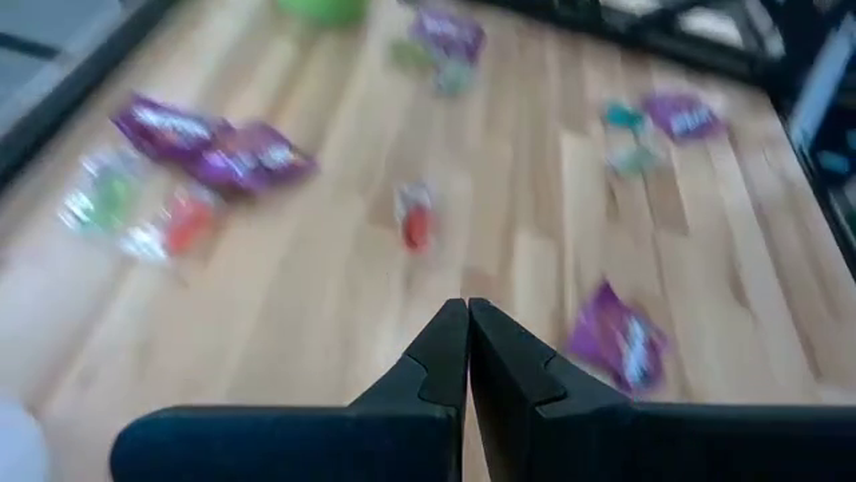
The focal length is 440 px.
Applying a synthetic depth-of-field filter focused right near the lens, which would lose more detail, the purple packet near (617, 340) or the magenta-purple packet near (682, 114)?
the magenta-purple packet

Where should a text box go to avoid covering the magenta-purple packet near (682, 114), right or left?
left

